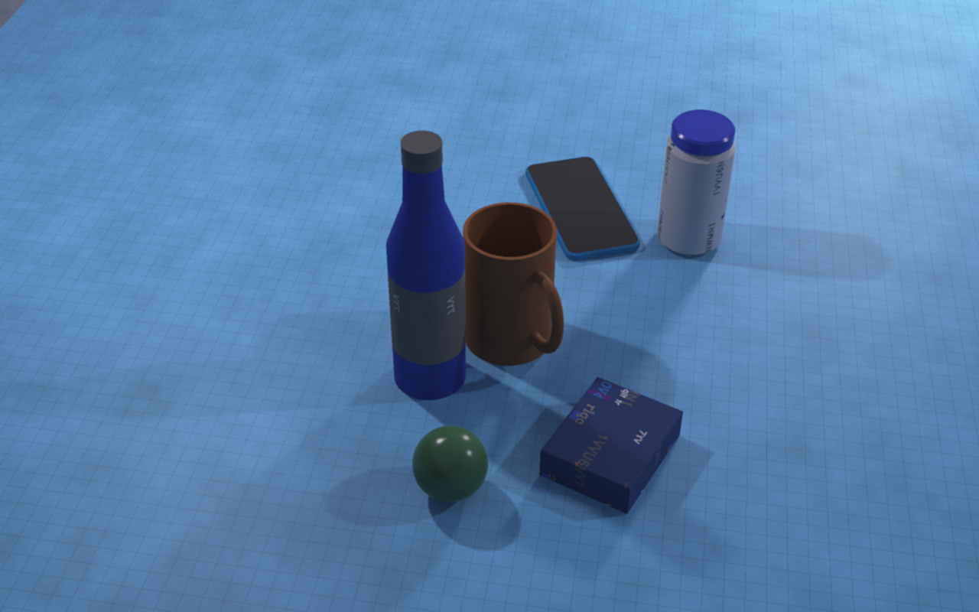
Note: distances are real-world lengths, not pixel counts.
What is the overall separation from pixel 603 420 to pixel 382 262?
29.5 cm

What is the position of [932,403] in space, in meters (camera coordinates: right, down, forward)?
(0.361, 0.079, 1.056)

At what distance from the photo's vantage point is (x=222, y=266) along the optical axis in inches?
46.67

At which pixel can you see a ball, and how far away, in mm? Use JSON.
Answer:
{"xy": [450, 463], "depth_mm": 938}

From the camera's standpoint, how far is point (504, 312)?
1049 millimetres

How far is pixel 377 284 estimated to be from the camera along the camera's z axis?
1.167 metres

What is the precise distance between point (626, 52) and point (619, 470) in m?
0.663

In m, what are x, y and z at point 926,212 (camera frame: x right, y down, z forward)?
(0.421, -0.090, 1.251)

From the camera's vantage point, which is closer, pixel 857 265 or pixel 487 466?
pixel 487 466

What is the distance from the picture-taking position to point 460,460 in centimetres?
94.0

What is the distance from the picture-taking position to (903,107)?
4.568 feet

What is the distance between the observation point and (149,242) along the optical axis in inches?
47.73

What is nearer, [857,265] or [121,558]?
[121,558]

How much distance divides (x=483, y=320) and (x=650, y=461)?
186 millimetres

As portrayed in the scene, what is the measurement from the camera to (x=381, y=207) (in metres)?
1.254

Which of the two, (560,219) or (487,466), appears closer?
(487,466)

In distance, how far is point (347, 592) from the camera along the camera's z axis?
2.995 ft

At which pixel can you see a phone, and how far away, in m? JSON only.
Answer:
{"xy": [582, 208], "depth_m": 1.240}

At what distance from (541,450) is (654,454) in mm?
85
